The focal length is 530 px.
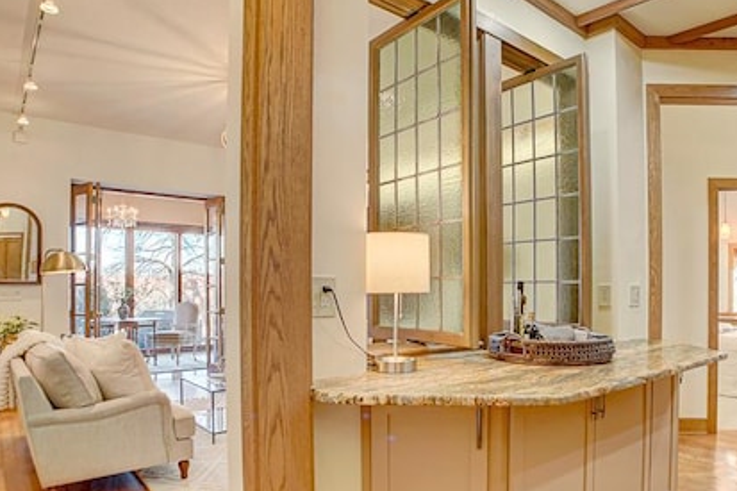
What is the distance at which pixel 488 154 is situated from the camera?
257 cm

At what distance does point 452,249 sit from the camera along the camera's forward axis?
2.44 m

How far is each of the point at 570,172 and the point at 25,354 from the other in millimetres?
3550

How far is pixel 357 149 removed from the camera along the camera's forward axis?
1.92 meters

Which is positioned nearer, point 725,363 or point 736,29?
point 736,29

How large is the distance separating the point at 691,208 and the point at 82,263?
5.91 m

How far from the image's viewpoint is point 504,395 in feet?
5.00

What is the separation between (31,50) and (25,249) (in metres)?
2.42

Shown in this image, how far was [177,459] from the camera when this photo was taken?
343 centimetres

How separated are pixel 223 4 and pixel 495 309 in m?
2.70

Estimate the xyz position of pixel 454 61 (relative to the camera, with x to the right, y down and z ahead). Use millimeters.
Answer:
(398, -820, 2425)

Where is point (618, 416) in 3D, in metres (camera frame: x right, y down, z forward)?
(1.13, 0.77, 2.21)

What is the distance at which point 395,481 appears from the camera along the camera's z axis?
5.96ft

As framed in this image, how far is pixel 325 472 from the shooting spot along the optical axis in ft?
5.73

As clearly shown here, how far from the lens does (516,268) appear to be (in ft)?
10.6

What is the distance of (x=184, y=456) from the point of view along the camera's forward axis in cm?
344

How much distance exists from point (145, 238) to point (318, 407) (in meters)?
9.25

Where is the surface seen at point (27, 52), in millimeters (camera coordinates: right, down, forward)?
(-2586, -1460, 4599)

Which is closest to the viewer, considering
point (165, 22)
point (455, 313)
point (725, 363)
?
point (455, 313)

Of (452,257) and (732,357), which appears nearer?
(452,257)

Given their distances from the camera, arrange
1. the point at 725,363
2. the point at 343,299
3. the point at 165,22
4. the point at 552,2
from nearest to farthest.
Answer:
the point at 343,299
the point at 552,2
the point at 165,22
the point at 725,363

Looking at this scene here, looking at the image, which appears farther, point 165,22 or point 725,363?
point 725,363

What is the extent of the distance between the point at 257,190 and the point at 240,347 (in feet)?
1.57
